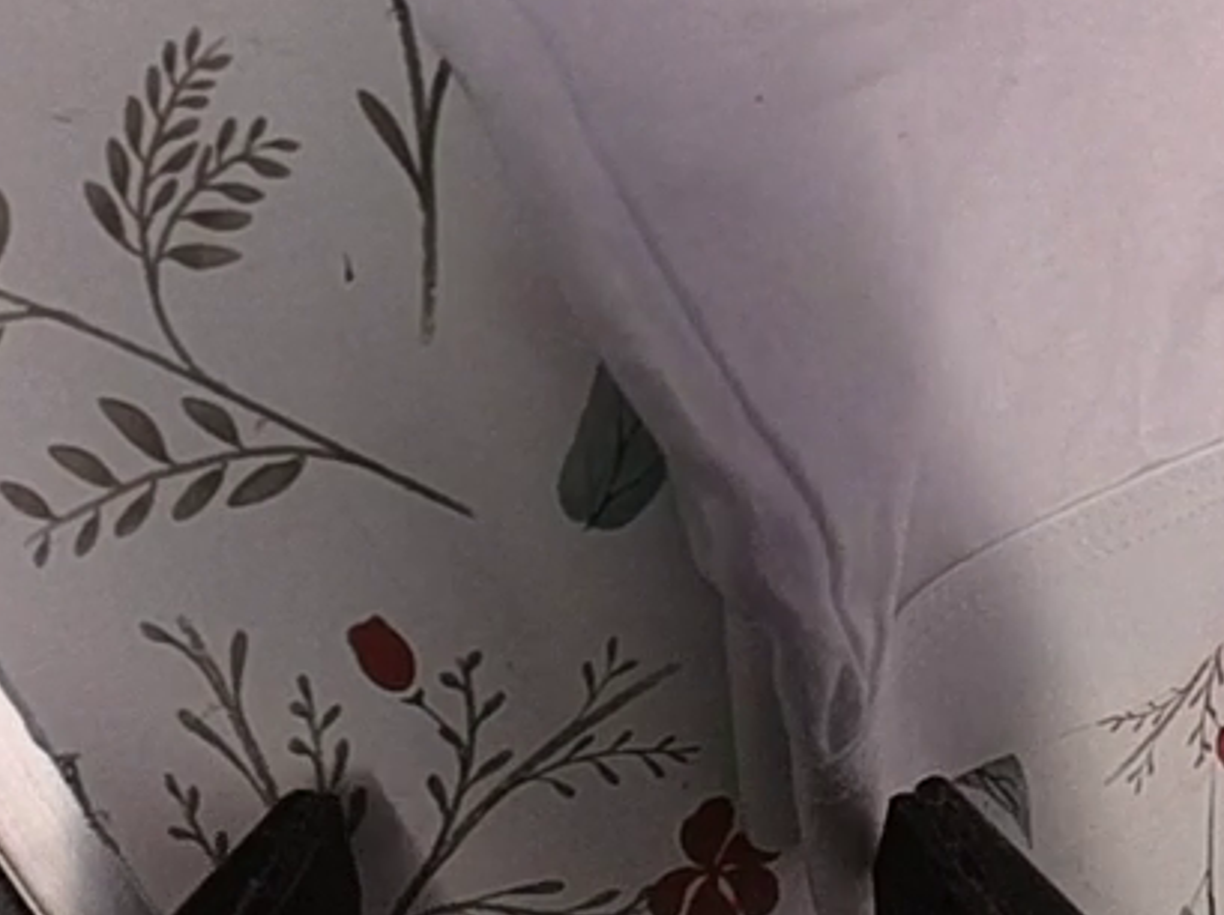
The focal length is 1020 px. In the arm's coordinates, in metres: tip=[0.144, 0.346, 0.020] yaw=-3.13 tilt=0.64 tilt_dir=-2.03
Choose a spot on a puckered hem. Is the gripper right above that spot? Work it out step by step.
Puckered hem: pixel (839, 653)
Where the gripper would land: (583, 801)
Gap right in the image ≈ 0.018 m
Gap up in the image ≈ 0.020 m
Image right, in the arm's axes = (cos(yaw), sin(yaw)) = (cos(-3.13), sin(-3.13)) = (-1.000, -0.012)
Image up, in the arm's axes = (-sin(yaw), cos(yaw)) = (0.012, -1.000)
Move = gap right × image right + gap up × image up = 0.018 × (-1.000, -0.012) + 0.020 × (0.012, -1.000) = (-0.018, -0.020) m
Target = tip + move = (0.144, 0.346) + (-0.018, -0.020) = (0.126, 0.326) m
Distance to move = √((-0.018)² + (-0.020)²) = 0.027 m
Lined up (within 0.02 m)? 0.027 ≥ 0.02, so no
